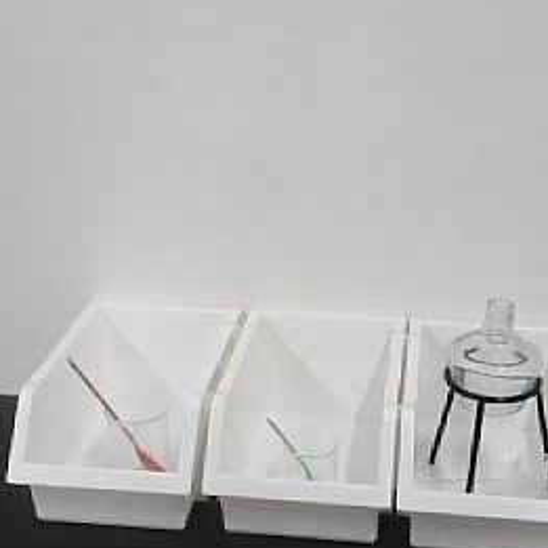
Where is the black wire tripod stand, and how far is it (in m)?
(536, 385), 0.976 m
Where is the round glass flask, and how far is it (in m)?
(494, 374), 0.881 m
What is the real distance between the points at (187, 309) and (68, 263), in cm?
12.8
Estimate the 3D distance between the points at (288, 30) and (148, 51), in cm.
13.0
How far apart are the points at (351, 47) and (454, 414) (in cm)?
36.1
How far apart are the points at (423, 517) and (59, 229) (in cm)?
45.3
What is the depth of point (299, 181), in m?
0.964
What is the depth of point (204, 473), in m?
0.855
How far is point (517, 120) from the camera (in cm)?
91.6
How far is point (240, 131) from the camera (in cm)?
94.6
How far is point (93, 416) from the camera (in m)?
1.011
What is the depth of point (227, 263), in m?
1.003
